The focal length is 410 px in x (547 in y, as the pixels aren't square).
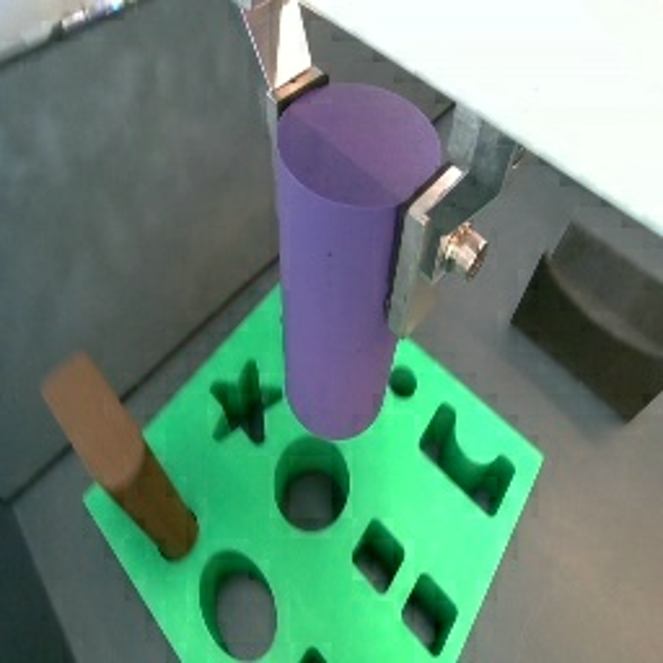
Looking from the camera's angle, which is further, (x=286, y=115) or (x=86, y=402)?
(x=86, y=402)

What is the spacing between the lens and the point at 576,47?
6.0 centimetres

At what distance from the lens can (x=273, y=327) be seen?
337mm

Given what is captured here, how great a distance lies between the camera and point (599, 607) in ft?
0.954

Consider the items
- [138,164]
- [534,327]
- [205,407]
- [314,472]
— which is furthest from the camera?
[534,327]

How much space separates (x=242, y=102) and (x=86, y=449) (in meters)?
0.306

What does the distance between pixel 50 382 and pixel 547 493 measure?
0.352m

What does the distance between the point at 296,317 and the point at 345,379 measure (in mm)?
28

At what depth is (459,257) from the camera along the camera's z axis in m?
0.113

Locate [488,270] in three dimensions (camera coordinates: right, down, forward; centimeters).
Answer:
(17.7, -5.2, 43.5)

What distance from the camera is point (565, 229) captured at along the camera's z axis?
0.465 m

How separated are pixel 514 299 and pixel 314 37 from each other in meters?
0.300

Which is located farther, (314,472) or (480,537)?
(314,472)

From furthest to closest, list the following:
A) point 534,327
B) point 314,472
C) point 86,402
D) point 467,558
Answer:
1. point 534,327
2. point 314,472
3. point 467,558
4. point 86,402

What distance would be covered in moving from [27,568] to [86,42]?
12.21 inches

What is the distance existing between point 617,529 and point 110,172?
0.468 meters

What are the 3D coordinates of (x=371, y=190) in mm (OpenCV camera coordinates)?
(14, -31, 116)

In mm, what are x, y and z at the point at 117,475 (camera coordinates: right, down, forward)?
(-90, 46, 177)

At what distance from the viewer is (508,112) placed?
0.230 ft

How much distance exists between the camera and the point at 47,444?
32.9cm

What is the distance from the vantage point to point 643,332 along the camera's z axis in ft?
1.277

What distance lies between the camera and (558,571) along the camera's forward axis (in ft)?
0.988

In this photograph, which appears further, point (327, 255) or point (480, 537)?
point (480, 537)
